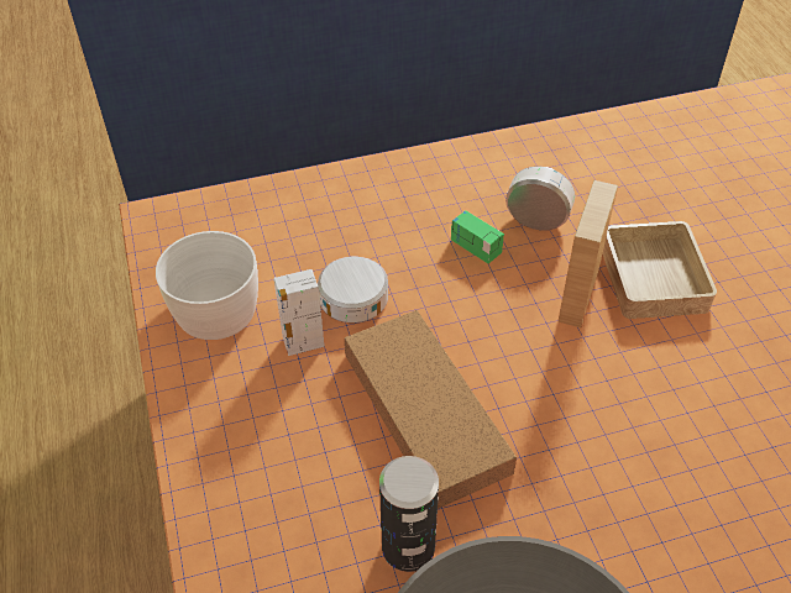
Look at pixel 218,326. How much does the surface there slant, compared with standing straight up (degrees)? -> 10°
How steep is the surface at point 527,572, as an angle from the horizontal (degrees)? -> 61°
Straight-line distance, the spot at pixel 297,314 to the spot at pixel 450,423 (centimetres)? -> 21.0 cm
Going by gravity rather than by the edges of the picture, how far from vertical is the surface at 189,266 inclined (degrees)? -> 8°
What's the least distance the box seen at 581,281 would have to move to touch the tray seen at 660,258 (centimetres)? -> 1.3 cm
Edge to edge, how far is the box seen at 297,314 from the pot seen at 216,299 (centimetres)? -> 3.9 cm
